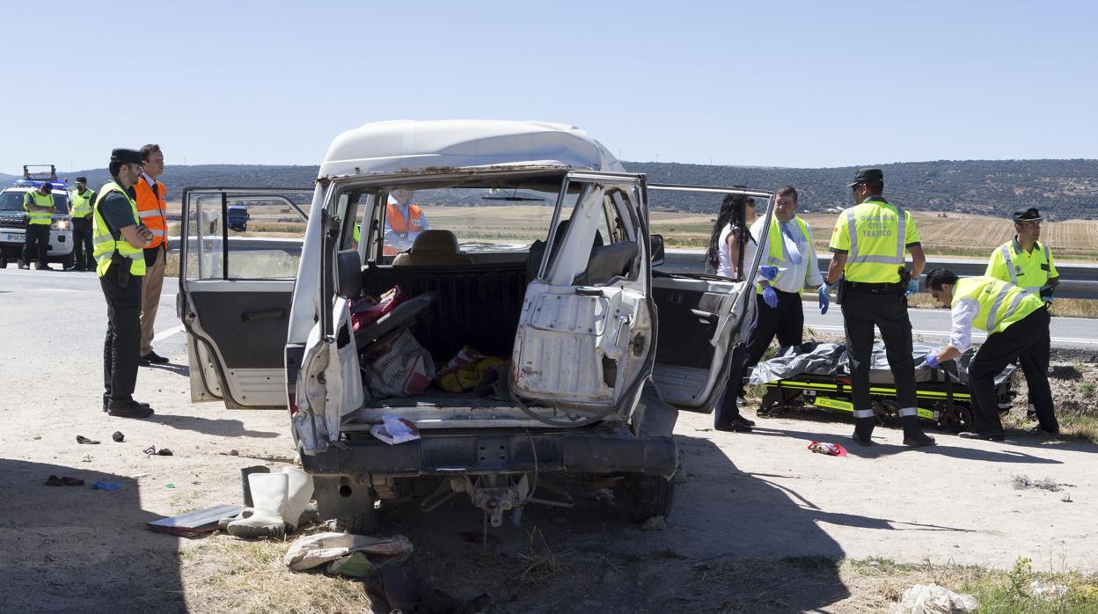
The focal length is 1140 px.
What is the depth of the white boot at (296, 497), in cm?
578.1
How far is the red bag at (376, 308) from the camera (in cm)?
593.0
